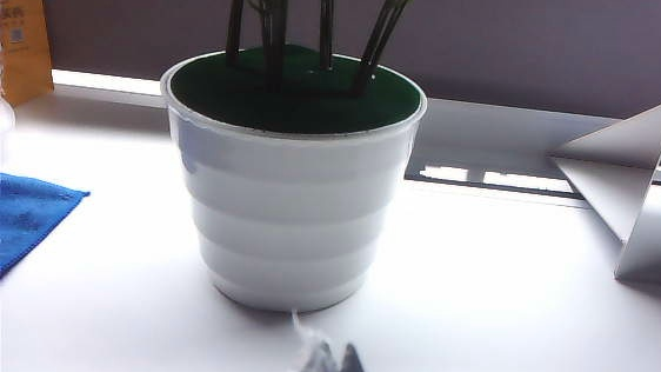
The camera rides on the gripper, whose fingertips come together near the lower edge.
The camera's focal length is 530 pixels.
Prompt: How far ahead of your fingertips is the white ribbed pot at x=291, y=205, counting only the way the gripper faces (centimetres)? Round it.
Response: Roughly 17cm.

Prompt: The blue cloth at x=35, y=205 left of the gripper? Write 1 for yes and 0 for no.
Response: 1

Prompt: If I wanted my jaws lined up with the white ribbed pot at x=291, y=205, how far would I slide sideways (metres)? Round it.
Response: My estimate is 0.04m left.

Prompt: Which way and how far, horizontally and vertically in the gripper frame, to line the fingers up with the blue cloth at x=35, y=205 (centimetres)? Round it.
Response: It's 26cm left and 15cm down in the gripper's frame.

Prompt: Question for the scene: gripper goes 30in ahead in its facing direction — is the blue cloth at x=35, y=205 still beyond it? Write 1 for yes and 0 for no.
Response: 0

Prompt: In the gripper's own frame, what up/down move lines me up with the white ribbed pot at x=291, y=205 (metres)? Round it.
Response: The gripper should go 0.09m down.

